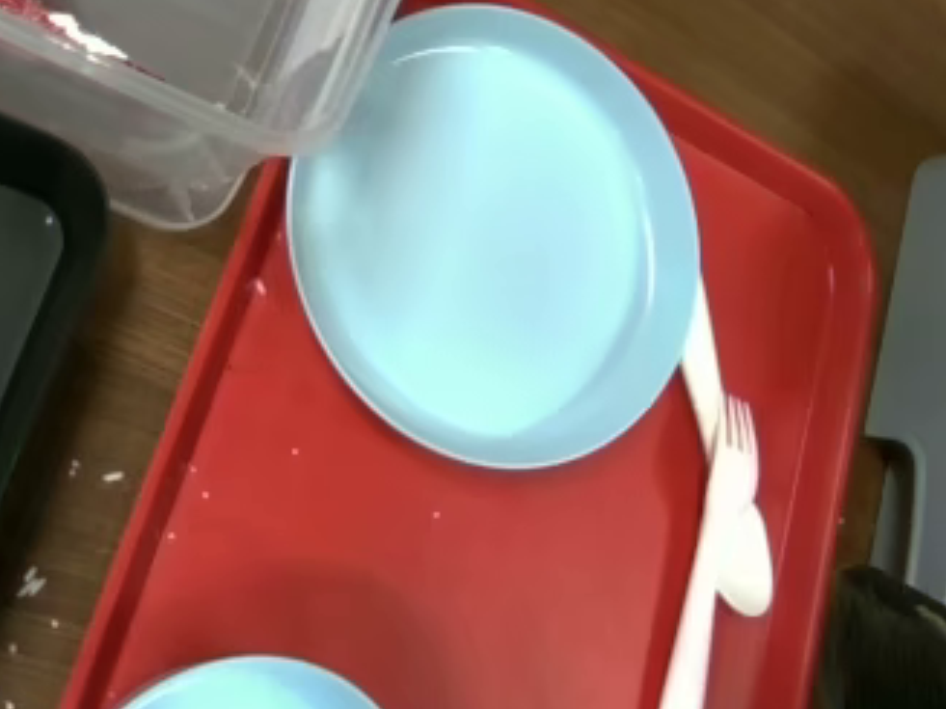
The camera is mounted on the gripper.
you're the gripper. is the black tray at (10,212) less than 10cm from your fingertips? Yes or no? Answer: No.
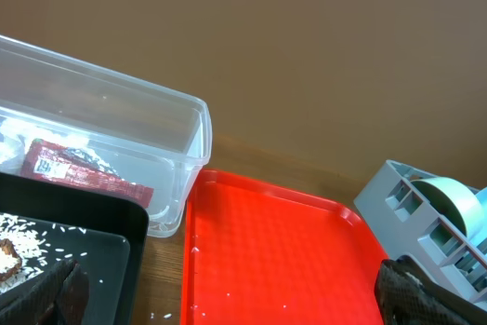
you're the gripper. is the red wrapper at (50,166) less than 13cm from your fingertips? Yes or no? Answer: No.
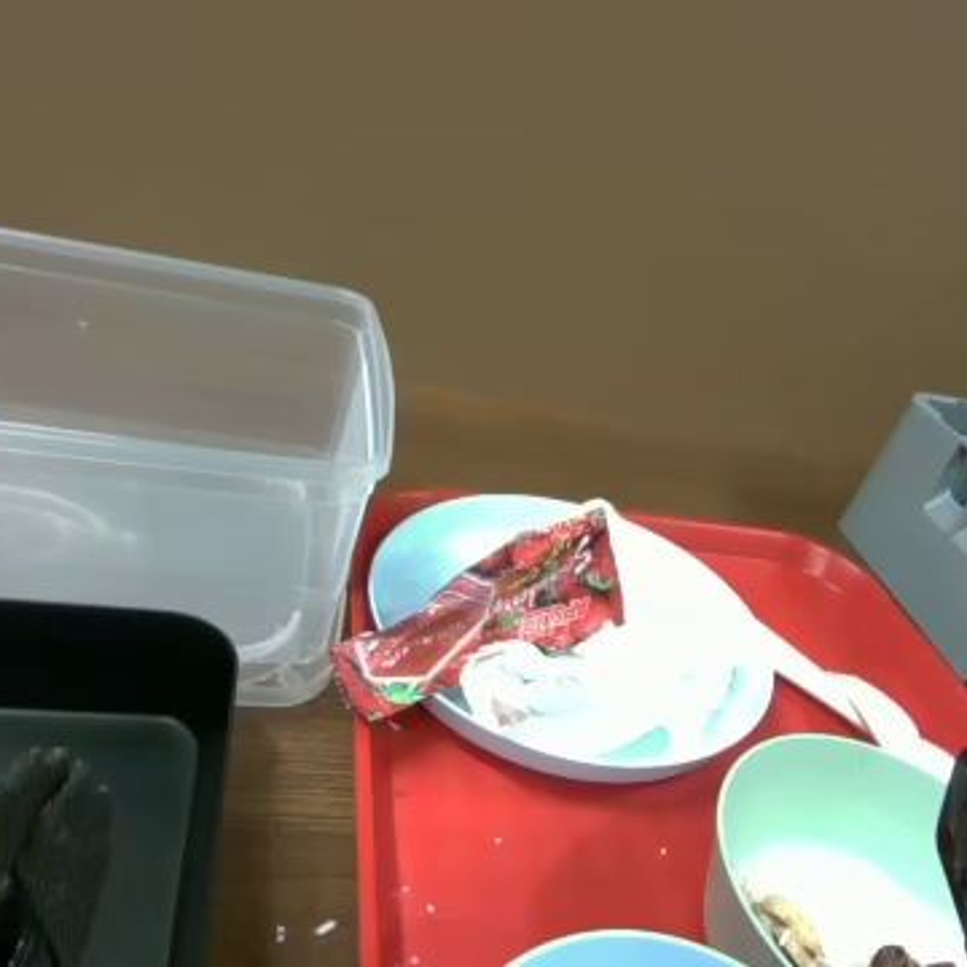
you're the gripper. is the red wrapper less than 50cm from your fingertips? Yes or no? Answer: Yes.
